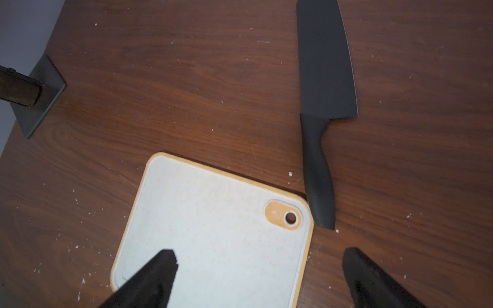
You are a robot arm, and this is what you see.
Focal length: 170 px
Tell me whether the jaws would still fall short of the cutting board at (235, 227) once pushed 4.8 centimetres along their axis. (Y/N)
Y
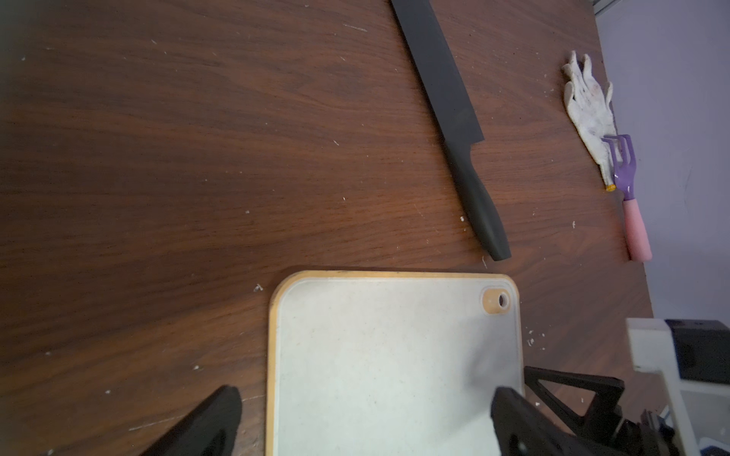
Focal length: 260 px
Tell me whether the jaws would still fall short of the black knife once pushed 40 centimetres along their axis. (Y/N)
N
